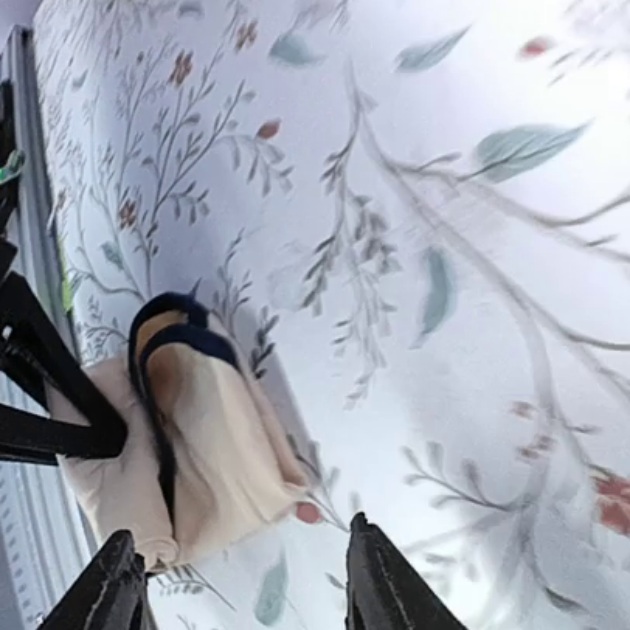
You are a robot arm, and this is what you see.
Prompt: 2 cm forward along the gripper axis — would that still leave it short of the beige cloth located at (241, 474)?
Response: Yes.

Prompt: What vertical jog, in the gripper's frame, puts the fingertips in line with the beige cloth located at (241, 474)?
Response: 3.6 cm down.

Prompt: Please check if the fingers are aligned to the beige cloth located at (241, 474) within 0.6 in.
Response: No.

